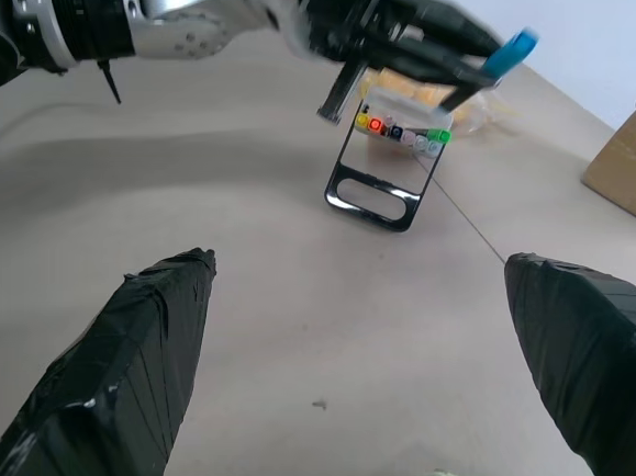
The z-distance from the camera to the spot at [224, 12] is 10in.
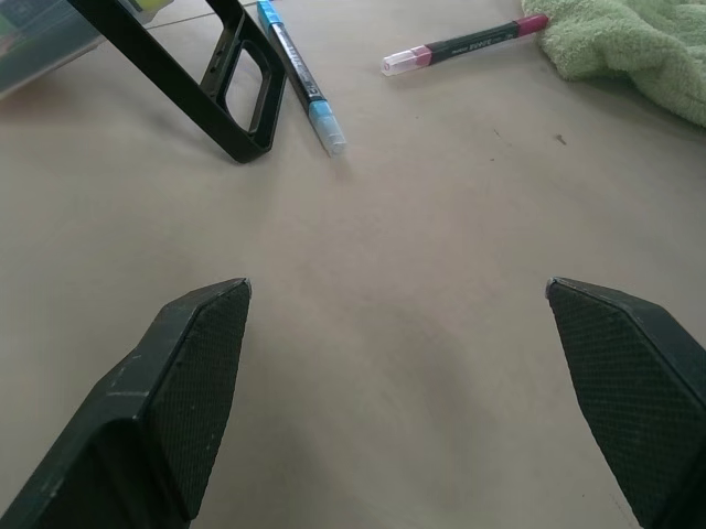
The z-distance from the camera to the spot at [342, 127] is 9in.
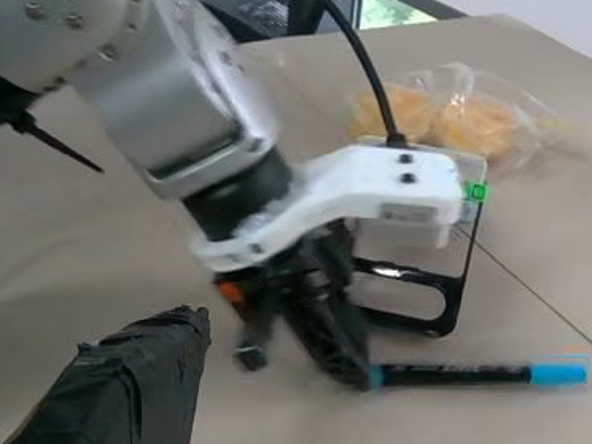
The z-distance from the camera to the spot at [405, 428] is 12in.
